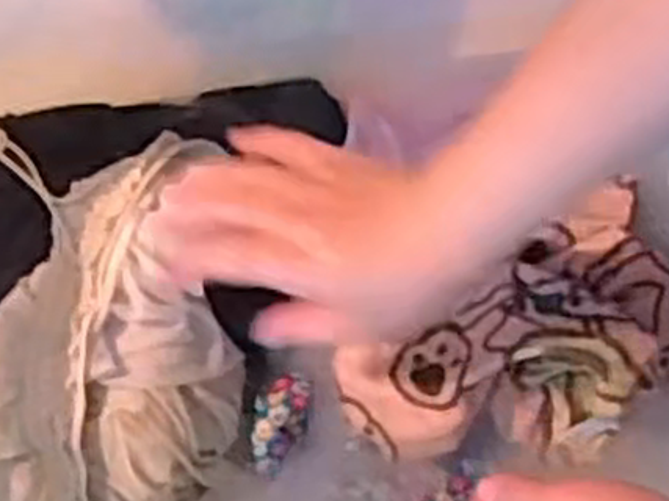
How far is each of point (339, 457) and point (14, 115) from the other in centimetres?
25.6

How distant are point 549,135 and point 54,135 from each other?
29.7cm

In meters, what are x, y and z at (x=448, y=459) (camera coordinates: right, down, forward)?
(0.061, 0.111, 0.647)

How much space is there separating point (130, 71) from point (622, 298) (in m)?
0.29

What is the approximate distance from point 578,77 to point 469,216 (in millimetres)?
85

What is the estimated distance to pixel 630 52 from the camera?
0.41 meters

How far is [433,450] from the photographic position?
63.7 cm

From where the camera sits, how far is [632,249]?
644mm

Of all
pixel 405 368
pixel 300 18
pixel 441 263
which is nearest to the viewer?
pixel 441 263

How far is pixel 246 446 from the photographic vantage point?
0.66 m

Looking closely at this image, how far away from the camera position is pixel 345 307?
1.730 ft

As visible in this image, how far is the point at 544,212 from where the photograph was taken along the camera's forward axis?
478mm

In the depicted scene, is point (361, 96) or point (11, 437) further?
point (361, 96)

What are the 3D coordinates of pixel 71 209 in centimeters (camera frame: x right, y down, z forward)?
(-13.7, -2.1, 61.2)

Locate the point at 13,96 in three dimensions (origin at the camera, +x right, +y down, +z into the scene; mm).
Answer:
(-172, -83, 628)

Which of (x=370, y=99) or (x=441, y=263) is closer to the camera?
(x=441, y=263)

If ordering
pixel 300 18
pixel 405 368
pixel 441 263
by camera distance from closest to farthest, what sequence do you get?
pixel 441 263 < pixel 300 18 < pixel 405 368

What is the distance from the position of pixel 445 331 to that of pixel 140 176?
0.587 feet

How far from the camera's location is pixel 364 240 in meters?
0.51

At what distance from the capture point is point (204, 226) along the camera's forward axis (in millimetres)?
544

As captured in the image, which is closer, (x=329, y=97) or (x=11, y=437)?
(x=11, y=437)

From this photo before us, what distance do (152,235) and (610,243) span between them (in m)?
0.24

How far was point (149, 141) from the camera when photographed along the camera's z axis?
640 mm
